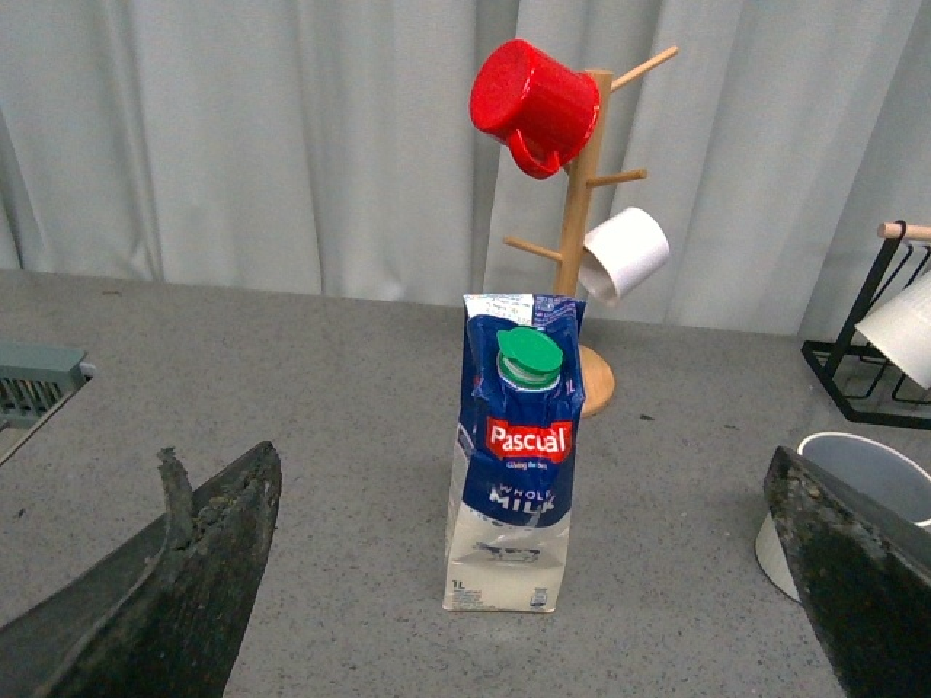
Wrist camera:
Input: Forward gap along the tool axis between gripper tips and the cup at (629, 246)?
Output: 41.2 centimetres
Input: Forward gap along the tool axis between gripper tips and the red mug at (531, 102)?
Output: 34.6 centimetres
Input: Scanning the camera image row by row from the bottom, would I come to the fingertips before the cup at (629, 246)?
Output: yes
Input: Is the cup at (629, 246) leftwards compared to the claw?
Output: no
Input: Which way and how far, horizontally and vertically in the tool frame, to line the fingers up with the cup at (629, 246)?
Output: right: 13.5 centimetres, down: 10.3 centimetres
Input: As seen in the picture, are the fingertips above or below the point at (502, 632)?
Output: above
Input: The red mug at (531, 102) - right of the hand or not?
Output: yes
